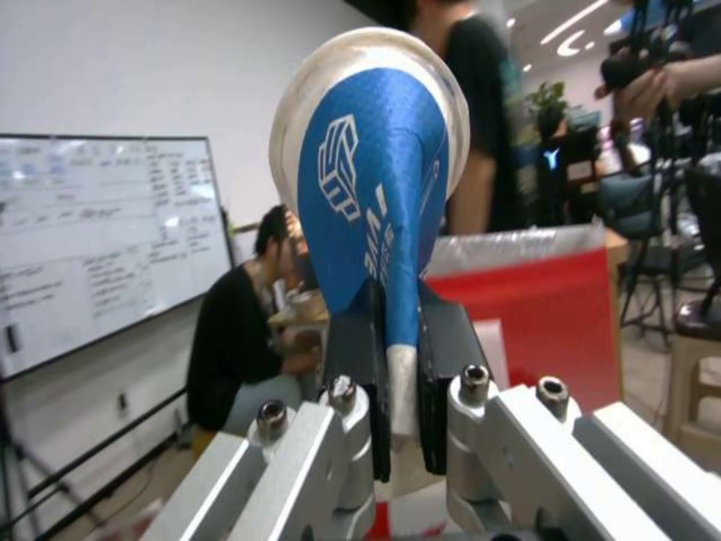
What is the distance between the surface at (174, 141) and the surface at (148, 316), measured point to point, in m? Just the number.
0.926
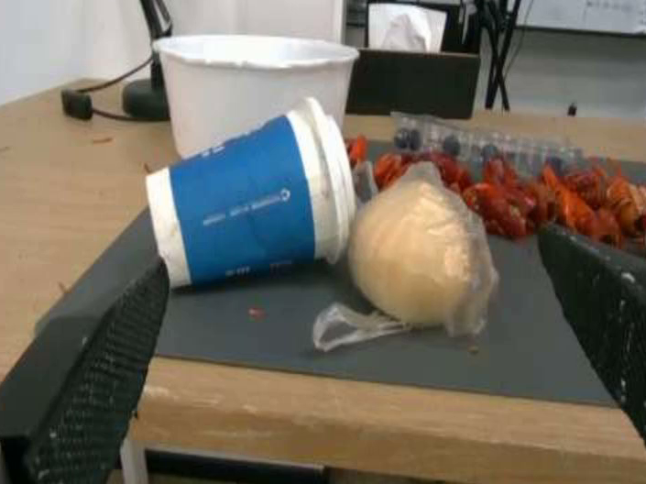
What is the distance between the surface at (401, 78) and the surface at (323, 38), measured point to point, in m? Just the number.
0.152
